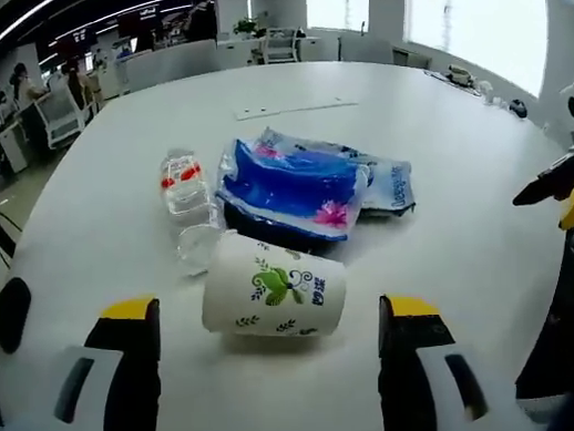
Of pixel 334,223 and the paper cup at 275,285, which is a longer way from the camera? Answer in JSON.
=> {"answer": "pixel 334,223"}
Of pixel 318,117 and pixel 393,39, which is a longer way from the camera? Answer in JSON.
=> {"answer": "pixel 393,39"}
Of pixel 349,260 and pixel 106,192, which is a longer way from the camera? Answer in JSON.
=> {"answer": "pixel 106,192"}
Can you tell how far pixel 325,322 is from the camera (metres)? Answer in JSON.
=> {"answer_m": 0.131}
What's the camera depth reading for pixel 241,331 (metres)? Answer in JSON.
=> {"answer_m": 0.131}
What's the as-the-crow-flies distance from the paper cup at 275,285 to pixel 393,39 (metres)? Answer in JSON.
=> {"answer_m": 3.225}
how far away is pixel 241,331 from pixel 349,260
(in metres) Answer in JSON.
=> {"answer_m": 0.120}
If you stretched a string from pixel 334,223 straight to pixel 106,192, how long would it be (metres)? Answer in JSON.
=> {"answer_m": 0.320}
